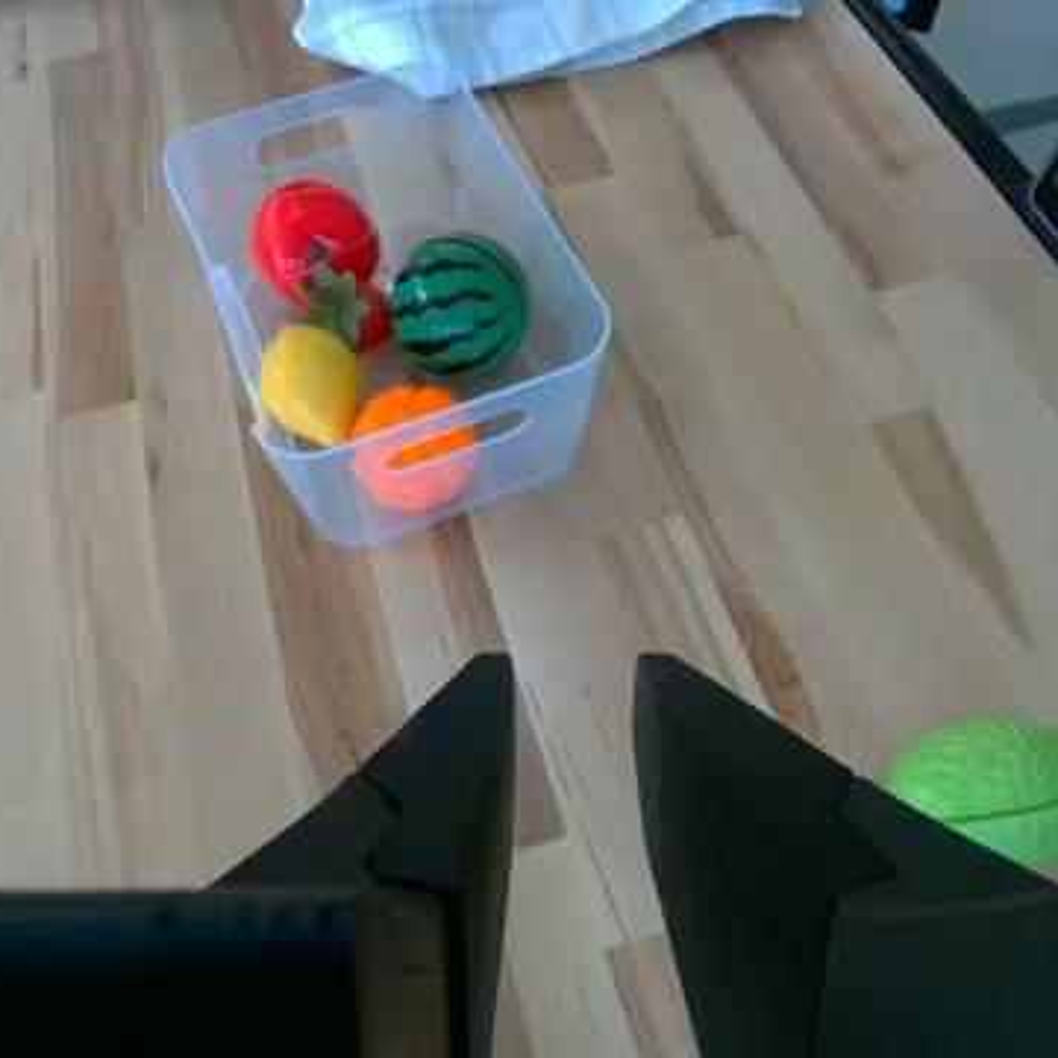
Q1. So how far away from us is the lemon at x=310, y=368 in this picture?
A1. 0.391 meters

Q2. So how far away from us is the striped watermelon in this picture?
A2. 0.396 meters

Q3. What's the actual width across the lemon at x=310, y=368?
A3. 0.042 meters

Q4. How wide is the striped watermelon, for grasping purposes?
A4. 0.058 meters

